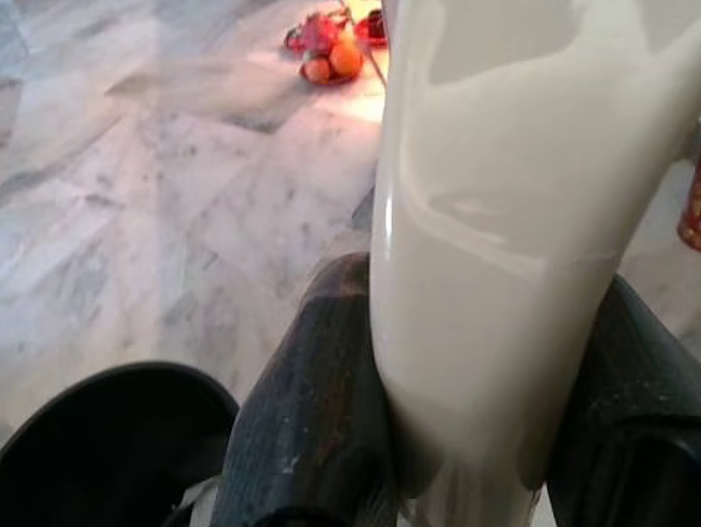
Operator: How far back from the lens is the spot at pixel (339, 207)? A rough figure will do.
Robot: Approx. 116 cm
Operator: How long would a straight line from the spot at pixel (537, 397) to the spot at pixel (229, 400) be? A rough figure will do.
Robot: Approx. 55 cm
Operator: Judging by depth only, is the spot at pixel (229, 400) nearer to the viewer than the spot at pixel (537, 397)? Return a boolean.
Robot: False
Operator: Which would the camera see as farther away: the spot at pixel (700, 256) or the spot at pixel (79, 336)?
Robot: The spot at pixel (79, 336)
